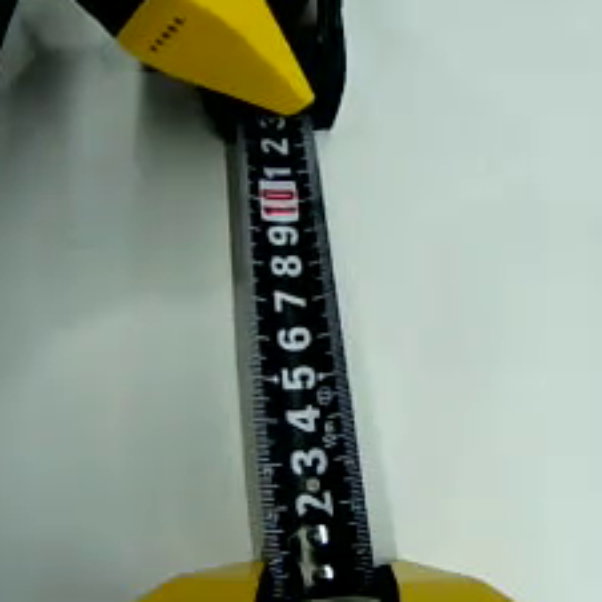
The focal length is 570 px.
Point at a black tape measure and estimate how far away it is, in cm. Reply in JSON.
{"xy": [318, 544], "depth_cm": 11.5}
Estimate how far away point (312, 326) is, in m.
0.134
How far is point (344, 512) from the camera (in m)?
0.119
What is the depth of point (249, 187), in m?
0.150
